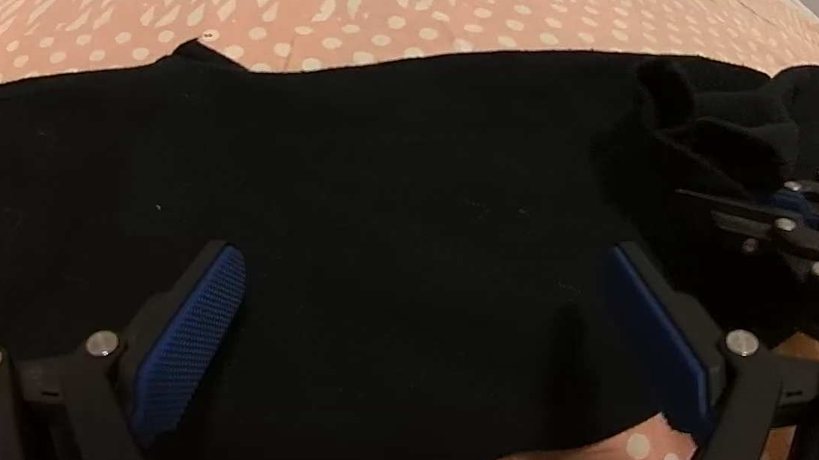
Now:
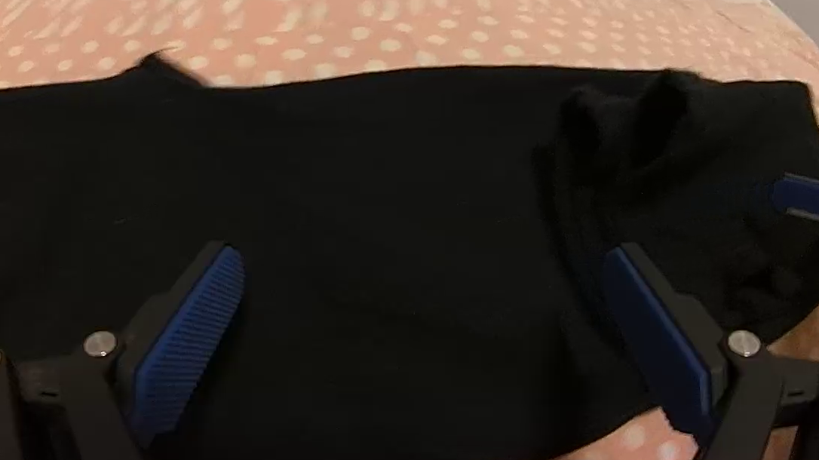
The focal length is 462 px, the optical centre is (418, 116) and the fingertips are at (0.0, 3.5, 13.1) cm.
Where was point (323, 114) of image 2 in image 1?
[354, 102]
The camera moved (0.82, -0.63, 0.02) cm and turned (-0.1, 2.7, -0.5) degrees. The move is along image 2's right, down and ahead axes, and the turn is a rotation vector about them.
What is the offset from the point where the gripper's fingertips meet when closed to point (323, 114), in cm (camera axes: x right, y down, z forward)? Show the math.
In image 1: (354, 102)
Lens distortion: too large to triangulate
Estimated depth ≈ 16.7 cm
Right of the camera = (x - centre x) · depth / focal length = (323 - 418) · 16.7 / 462 = -3.4 cm
Down from the camera = (y - centre y) · depth / focal length = (114 - 116) · 16.7 / 462 = -0.1 cm
Offset = (right, down, depth) - fingertips = (-3.4, -0.1, 16.7) - (0.0, 3.5, 13.1) = (-3.4, -3.6, 3.6) cm
Would the fingertips close on that exact spot? no
